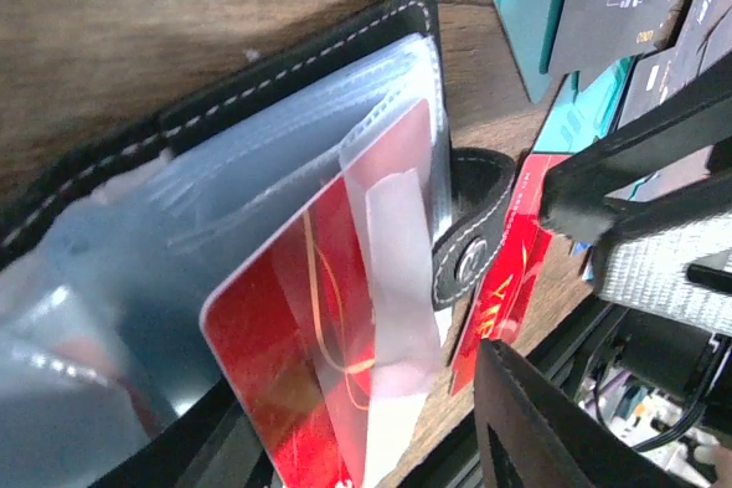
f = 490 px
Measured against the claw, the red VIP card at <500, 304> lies right.
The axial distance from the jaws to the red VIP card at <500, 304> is eight centimetres.
